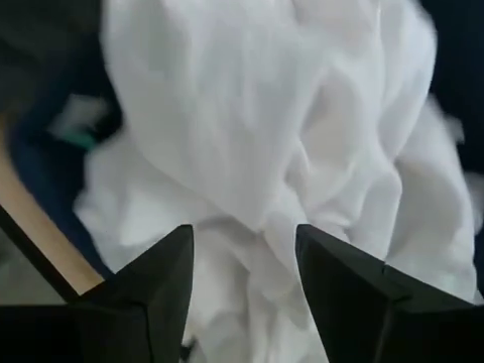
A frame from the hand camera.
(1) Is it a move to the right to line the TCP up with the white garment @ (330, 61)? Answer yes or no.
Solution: Yes.
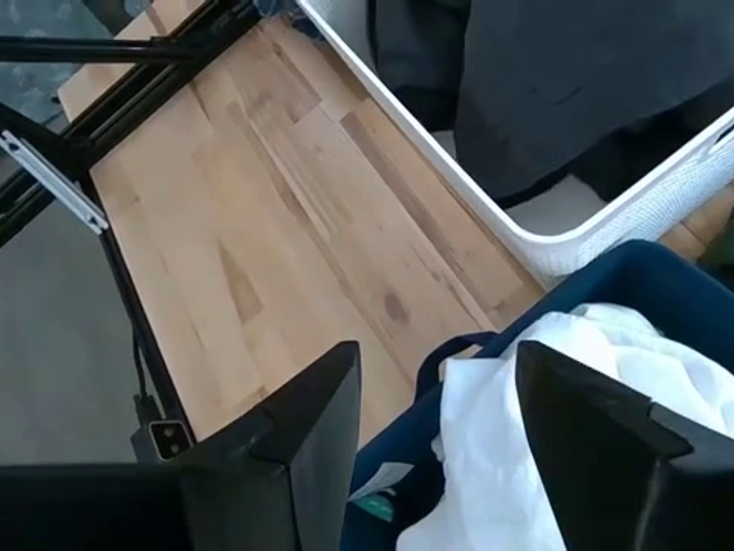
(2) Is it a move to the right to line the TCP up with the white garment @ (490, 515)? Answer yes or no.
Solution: Yes.
